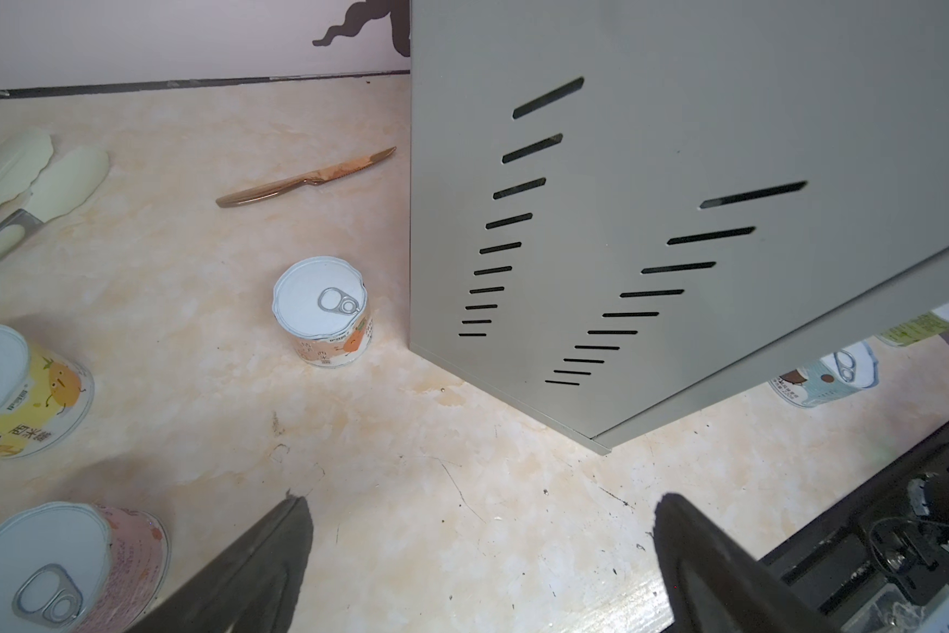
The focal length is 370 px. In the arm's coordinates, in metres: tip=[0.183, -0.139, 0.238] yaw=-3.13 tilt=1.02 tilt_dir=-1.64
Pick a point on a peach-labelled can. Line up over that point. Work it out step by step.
Peach-labelled can: pixel (322, 311)
Where the gripper would land: (436, 541)
Offset right in the picture ≈ -0.104 m
Offset up in the picture ≈ 0.151 m
Picture right, in the arm's axes = (cos(yaw), sin(yaw)) = (cos(-3.13), sin(-3.13)) = (-1.000, -0.012)
Picture up, in the arm's axes = (-sin(yaw), cos(yaw)) = (0.012, -1.000)
Move = offset right × picture right + offset up × picture up = -0.104 × (-1.000, -0.012) + 0.151 × (0.012, -1.000) = (0.106, -0.150) m
Goal = tip + move = (0.183, -0.139) + (0.106, -0.150) = (0.289, -0.289) m
Length of the move = √(0.106² + (-0.150)²) = 0.184 m
Already lined up (within 0.02 m)? 0.184 ≥ 0.02, so no
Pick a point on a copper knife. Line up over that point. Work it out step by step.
Copper knife: pixel (329, 173)
Where the gripper would land: (436, 541)
Offset right in the picture ≈ -0.150 m
Offset up in the picture ≈ 0.360 m
Picture right, in the arm's axes = (cos(yaw), sin(yaw)) = (cos(-3.13), sin(-3.13)) = (-1.000, -0.012)
Picture up, in the arm's axes = (-sin(yaw), cos(yaw)) = (0.012, -1.000)
Move = offset right × picture right + offset up × picture up = -0.150 × (-1.000, -0.012) + 0.360 × (0.012, -1.000) = (0.154, -0.358) m
Goal = tip + move = (0.183, -0.139) + (0.154, -0.358) = (0.337, -0.497) m
Length of the move = √(0.154² + (-0.358)²) = 0.390 m
Already lined up (within 0.02 m)? 0.390 ≥ 0.02, so no
